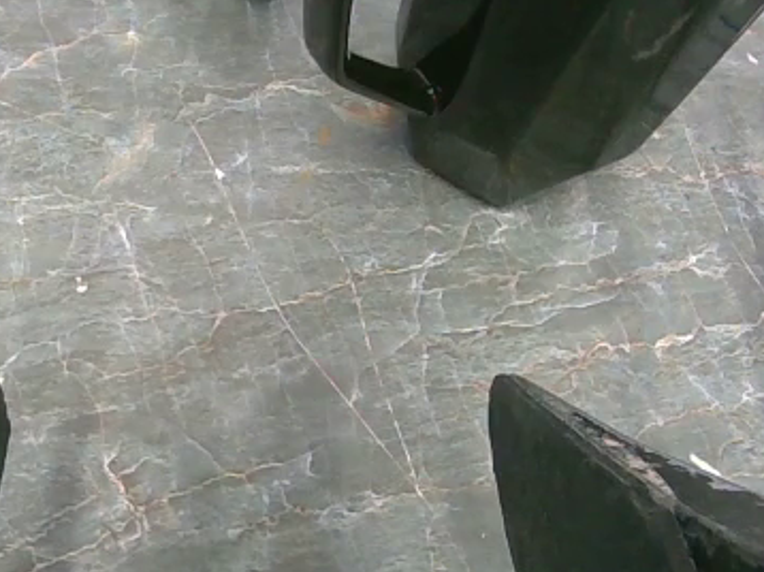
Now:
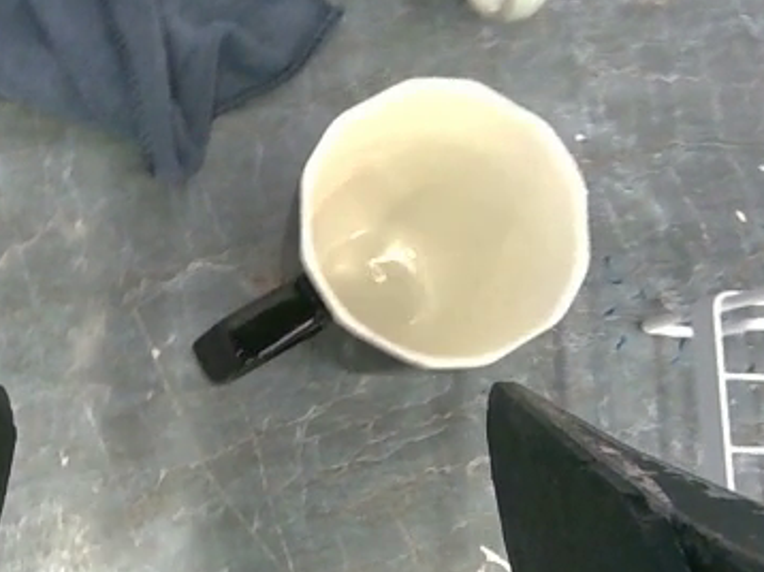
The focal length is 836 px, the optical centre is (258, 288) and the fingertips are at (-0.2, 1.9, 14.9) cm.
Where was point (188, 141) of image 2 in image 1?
out of view
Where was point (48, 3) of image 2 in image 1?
out of view
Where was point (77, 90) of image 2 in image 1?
out of view
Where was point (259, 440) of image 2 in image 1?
[358, 287]
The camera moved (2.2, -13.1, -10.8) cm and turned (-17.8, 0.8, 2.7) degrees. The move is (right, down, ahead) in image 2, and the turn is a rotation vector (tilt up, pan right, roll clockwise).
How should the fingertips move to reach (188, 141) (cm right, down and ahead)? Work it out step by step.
Same point in image 1: out of view, so can't triangulate
Estimated depth ≈ 32.7 cm
Right of the camera = (x - centre x) * depth / focal length = (188 - 258) * 32.7 / 836 = -2.7 cm
Down from the camera = (y - centre y) * depth / focal length = (141 - 288) * 32.7 / 836 = -5.7 cm
From the fingertips = (right, down, depth) - fingertips = (-2.7, -5.7, 32.7) - (-0.2, 1.9, 14.9) = (-2.5, -7.6, 17.8) cm
Between the fingers? no
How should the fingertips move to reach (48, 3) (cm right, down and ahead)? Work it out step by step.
Same point in image 1: out of view, so can't triangulate
Estimated depth ≈ 32.1 cm
Right of the camera = (x - centre x) * depth / focal length = (48 - 258) * 32.1 / 836 = -8.1 cm
Down from the camera = (y - centre y) * depth / focal length = (3 - 288) * 32.1 / 836 = -10.9 cm
From the fingertips = (right, down, depth) - fingertips = (-8.1, -10.9, 32.1) - (-0.2, 1.9, 14.9) = (-7.9, -12.8, 17.2) cm
Between the fingers? no
